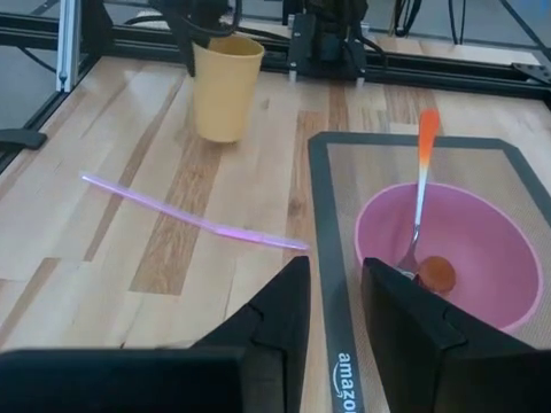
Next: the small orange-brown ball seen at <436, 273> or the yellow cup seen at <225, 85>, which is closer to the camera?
The small orange-brown ball
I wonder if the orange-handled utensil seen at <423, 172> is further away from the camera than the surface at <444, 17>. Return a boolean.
False
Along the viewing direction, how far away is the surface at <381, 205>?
About 330 mm
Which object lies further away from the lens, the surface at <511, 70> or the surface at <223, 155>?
The surface at <511, 70>
